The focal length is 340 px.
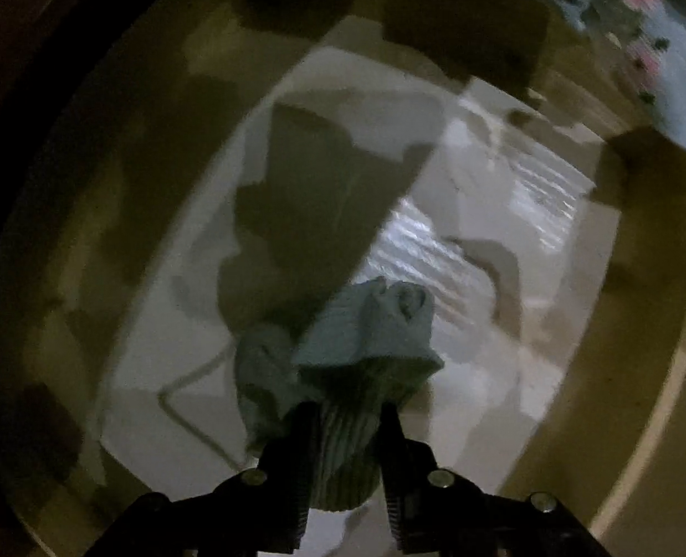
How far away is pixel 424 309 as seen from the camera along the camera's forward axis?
0.13 meters

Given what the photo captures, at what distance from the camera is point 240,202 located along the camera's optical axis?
0.475ft

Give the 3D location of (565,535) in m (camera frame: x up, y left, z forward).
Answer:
(-0.053, -0.049, 0.045)

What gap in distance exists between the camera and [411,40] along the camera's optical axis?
0.15 metres

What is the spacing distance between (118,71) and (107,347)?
0.521 ft

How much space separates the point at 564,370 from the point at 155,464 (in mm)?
198

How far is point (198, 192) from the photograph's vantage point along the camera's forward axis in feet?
0.48

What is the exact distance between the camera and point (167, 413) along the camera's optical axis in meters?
0.13

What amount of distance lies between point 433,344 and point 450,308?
1.6cm

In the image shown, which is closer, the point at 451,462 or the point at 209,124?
the point at 451,462

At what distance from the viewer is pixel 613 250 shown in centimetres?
12.9

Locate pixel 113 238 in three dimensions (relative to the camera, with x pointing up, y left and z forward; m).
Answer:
(0.024, 0.118, 0.147)

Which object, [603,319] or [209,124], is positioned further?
[209,124]

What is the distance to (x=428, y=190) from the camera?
140 millimetres

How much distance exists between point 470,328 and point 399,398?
42mm

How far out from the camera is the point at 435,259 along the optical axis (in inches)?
5.33

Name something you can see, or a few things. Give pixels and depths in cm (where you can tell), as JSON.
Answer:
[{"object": "grey-green ribbed garment", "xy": [352, 382], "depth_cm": 11.5}, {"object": "drawer", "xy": [646, 360]}]
